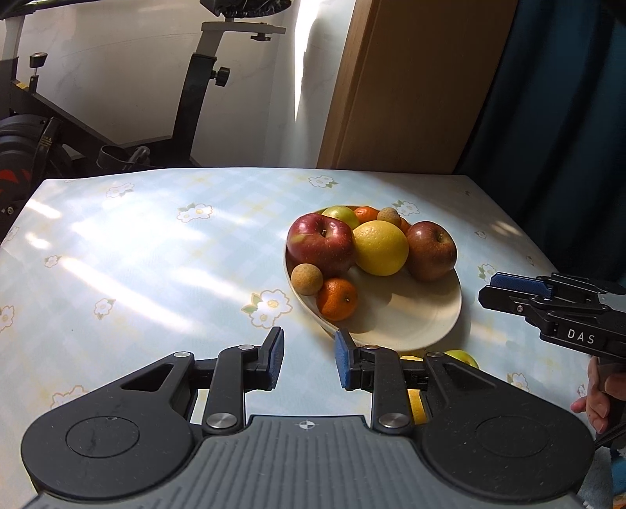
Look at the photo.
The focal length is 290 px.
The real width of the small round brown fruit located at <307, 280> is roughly 1in.
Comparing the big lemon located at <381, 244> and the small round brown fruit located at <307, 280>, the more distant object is the big lemon.
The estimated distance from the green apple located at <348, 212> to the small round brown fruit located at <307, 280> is 4in.
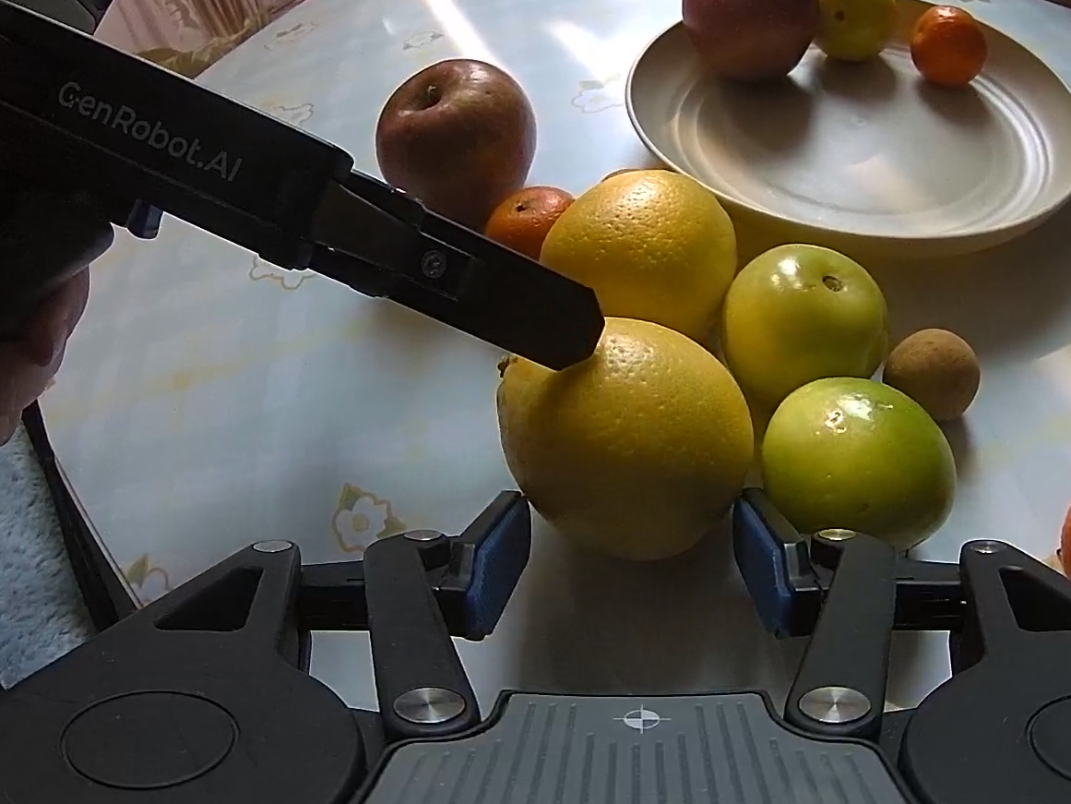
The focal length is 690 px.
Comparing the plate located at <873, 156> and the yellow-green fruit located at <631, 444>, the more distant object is the plate.
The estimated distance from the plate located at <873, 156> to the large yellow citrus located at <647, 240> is 5in.
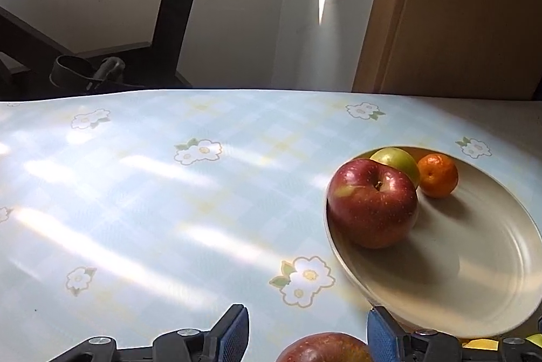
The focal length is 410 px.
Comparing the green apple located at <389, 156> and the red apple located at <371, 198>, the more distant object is the green apple.
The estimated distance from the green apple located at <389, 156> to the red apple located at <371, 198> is 3in.
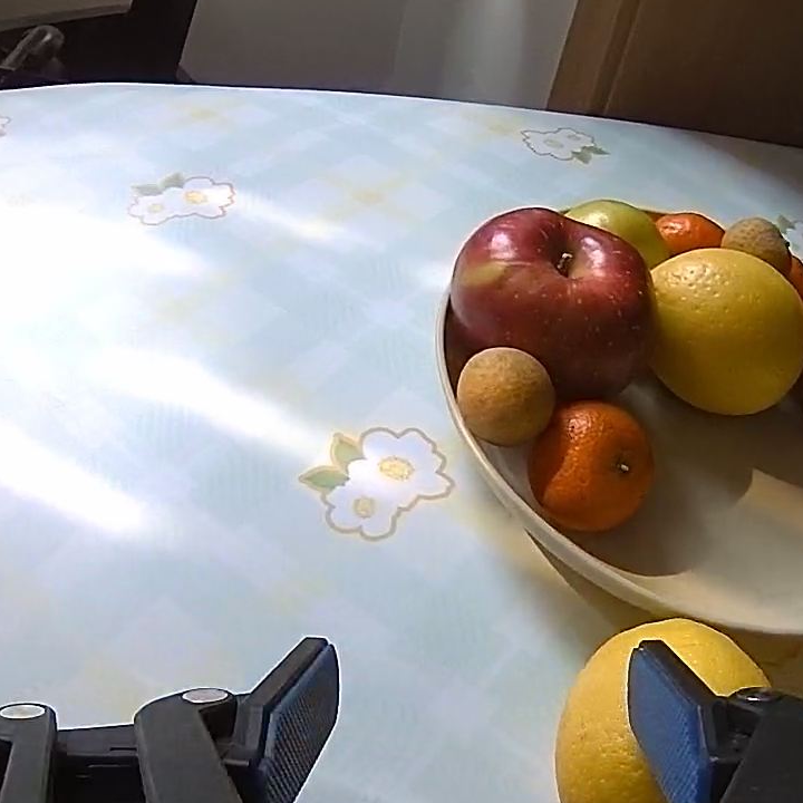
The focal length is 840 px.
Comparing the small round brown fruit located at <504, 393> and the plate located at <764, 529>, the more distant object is the plate.
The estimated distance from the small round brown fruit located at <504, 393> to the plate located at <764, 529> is 4in.
